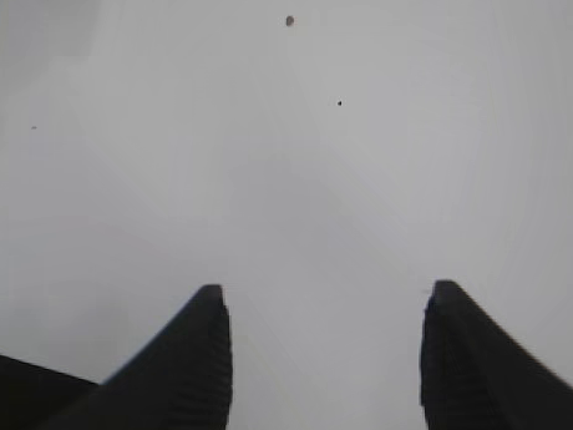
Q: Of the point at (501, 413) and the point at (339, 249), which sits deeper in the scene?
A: the point at (339, 249)
